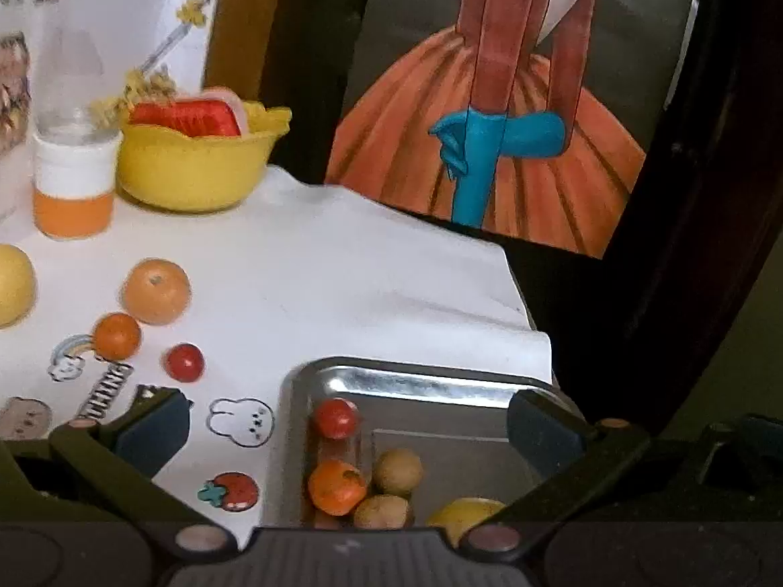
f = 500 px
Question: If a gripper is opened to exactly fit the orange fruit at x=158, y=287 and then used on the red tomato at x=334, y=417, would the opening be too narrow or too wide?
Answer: too wide

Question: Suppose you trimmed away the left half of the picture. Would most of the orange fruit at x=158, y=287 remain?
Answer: no

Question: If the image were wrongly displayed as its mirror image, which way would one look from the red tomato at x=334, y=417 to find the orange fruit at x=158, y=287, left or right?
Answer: right

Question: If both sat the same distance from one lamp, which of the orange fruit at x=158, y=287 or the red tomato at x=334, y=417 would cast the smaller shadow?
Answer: the red tomato

